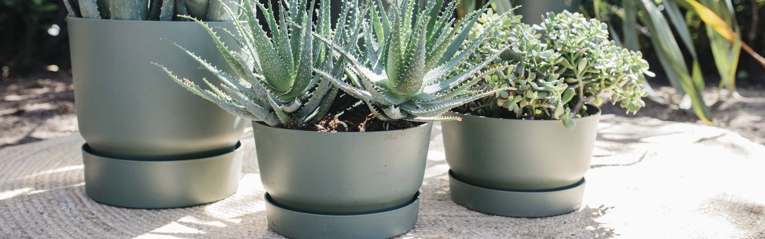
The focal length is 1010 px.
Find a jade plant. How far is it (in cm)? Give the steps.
Location: (555, 68)
Opposite edges: (464, 65), (650, 73)
Apparent size = √((650 - 464)² + (73 - 65)²) = 186 px
True size ≈ 22.8 cm
Distance from the camera = focal length × true size / apparent size = 1010 × 22.8 / 186 = 123.8 cm
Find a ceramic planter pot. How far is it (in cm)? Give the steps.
Location: (150, 116)
Opposite edges: (107, 20), (191, 204)
Apparent size = √((191 - 107)² + (204 - 20)²) = 202 px
True size ≈ 24.7 cm
Distance from the camera = focal length × true size / apparent size = 1010 × 24.7 / 202 = 123.5 cm
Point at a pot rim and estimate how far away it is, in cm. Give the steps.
Location: (347, 133)
Opposite edges: (252, 122), (431, 124)
Apparent size = √((431 - 252)² + (124 - 122)²) = 179 px
True size ≈ 19.9 cm
Distance from the camera = focal length × true size / apparent size = 1010 × 19.9 / 179 = 112.3 cm
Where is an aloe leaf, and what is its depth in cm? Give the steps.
Location: (210, 96)
Opposite edges: (153, 62), (261, 120)
Apparent size = √((261 - 153)² + (120 - 62)²) = 123 px
True size ≈ 13.3 cm
Distance from the camera = focal length × true size / apparent size = 1010 × 13.3 / 123 = 109.2 cm
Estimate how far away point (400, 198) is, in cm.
115.3
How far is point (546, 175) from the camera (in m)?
1.24
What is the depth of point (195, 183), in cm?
126.9
